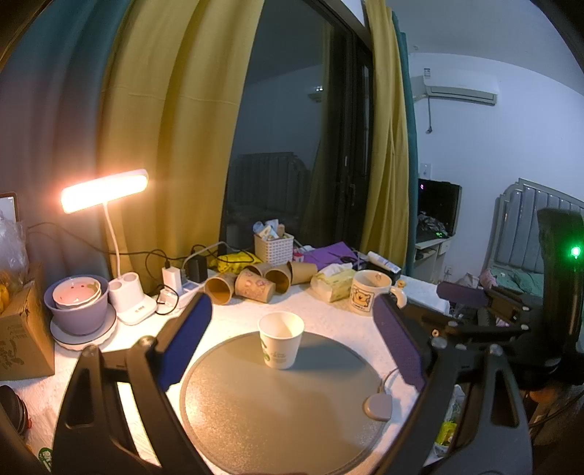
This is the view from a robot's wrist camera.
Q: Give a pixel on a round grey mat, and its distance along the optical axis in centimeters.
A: (277, 402), 26.2 centimetres
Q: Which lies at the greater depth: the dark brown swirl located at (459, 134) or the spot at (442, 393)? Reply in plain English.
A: The camera can't see the dark brown swirl from here.
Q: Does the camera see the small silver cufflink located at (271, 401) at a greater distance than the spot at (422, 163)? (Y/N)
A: I can't find the small silver cufflink in this picture.
